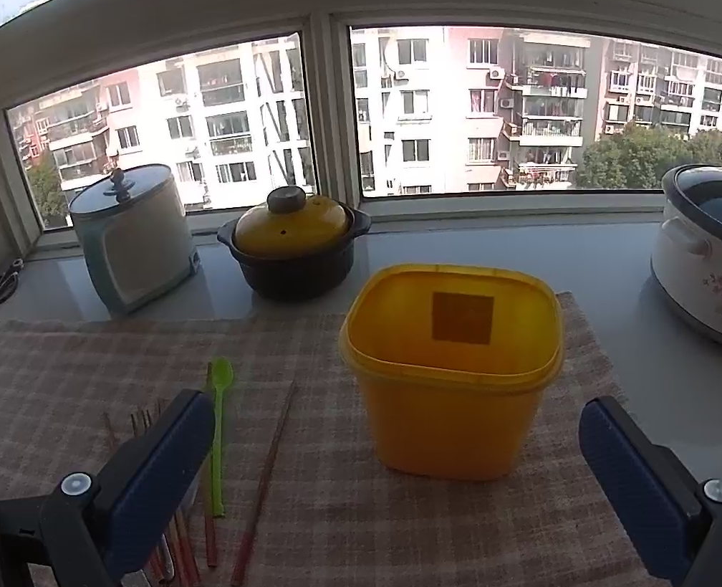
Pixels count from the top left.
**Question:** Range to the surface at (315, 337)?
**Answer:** 495 mm

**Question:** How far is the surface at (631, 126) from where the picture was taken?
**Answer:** 615 mm

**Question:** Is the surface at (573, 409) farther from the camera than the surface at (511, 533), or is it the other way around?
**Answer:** the surface at (573, 409)

